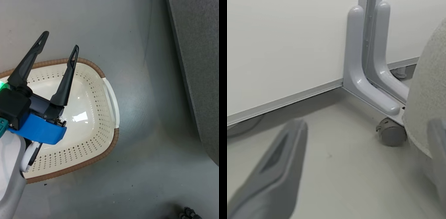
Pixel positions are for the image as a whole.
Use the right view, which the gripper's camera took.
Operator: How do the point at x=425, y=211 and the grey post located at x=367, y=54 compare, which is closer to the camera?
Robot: the point at x=425, y=211
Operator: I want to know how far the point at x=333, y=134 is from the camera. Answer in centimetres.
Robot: 69.6 centimetres
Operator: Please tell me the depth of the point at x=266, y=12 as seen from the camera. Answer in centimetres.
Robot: 54.6 centimetres
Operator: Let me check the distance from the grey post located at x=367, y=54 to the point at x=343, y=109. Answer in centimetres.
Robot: 14.1 centimetres
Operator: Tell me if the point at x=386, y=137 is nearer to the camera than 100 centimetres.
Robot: yes
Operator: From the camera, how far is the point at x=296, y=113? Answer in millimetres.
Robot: 744 millimetres
